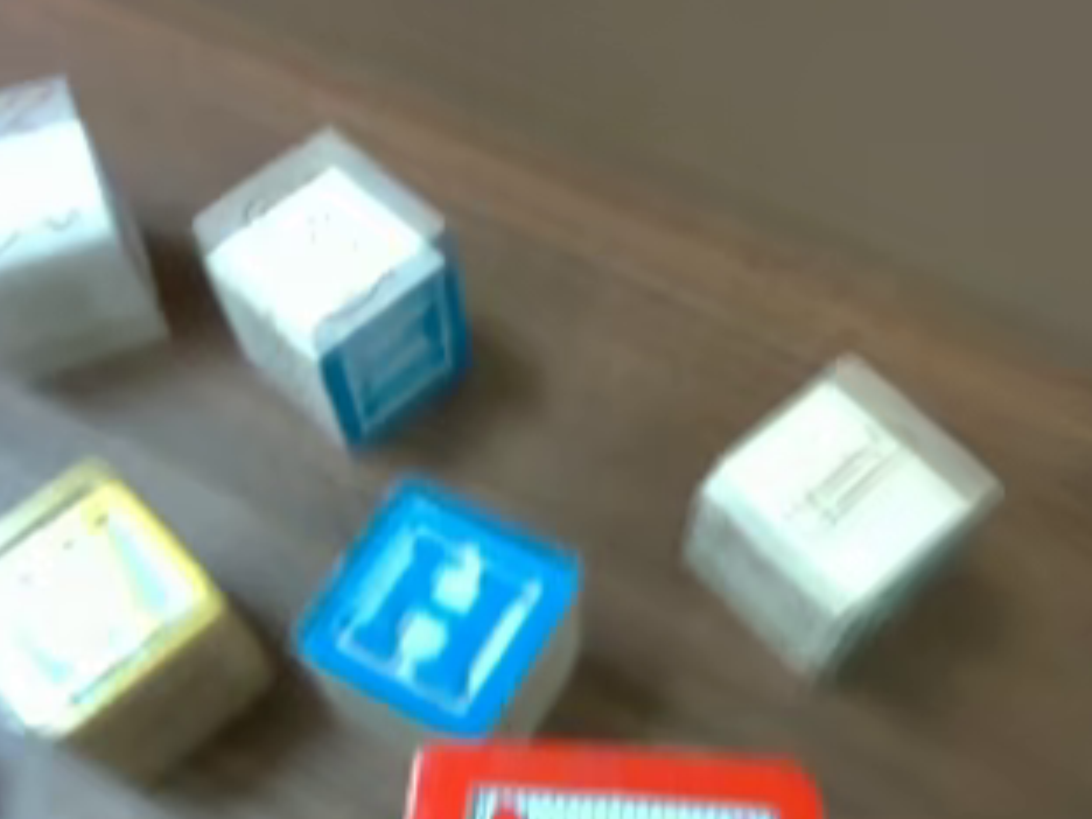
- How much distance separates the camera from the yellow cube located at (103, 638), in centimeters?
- Around 16.4 centimeters.
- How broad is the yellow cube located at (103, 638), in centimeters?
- Around 3.2 centimeters.
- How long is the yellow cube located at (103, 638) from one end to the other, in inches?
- Around 1.8 inches.
